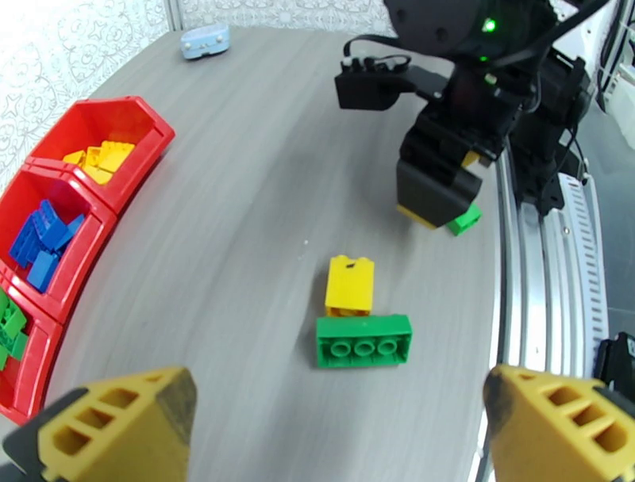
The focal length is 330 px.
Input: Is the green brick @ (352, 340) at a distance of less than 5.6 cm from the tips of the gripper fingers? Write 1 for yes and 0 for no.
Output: 0
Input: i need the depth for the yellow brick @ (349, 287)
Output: ~23.0 cm
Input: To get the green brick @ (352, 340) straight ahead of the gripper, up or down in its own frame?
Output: down
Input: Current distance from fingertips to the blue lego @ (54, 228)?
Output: ~31.4 cm
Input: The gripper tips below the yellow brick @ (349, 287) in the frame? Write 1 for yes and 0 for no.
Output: 1
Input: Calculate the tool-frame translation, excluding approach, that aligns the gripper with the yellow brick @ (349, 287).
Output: right by 1.1 cm; down by 5.6 cm
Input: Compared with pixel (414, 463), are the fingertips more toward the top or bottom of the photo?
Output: top
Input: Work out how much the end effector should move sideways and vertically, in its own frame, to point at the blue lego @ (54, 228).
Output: left by 27.4 cm; down by 2.0 cm
